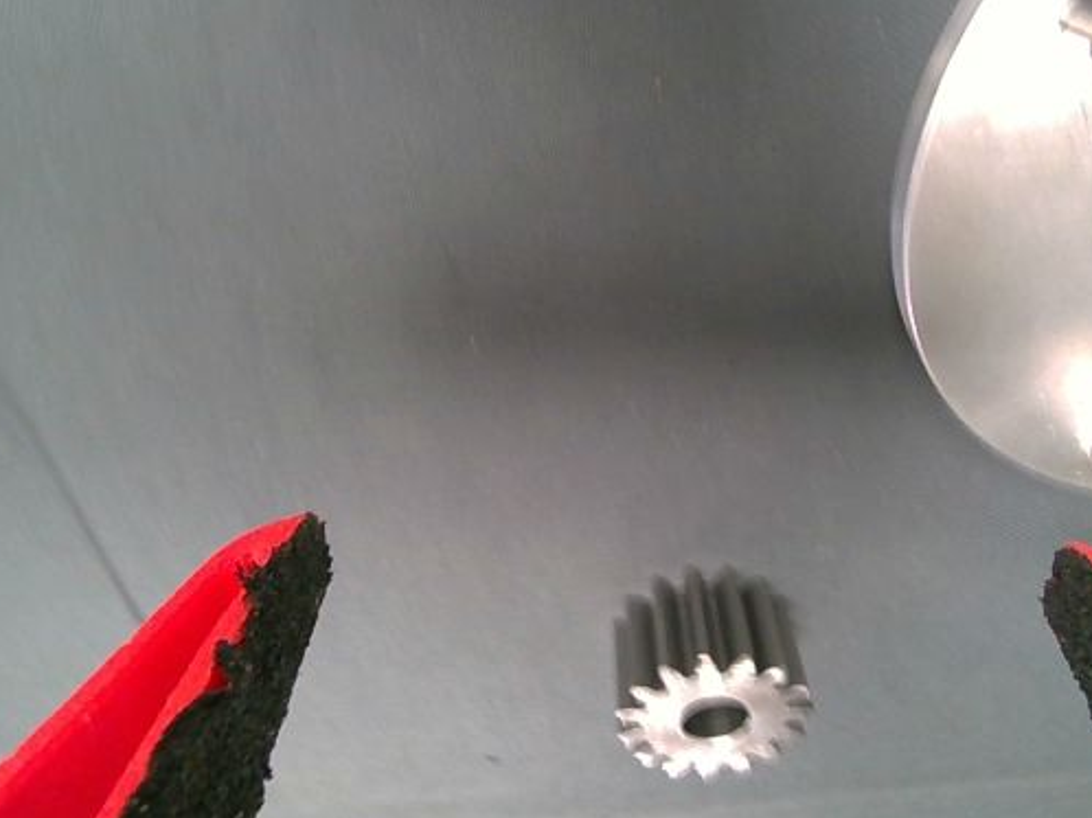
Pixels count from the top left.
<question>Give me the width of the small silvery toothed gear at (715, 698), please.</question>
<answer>3.9cm</answer>
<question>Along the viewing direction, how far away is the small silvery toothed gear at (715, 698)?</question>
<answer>17.8cm</answer>
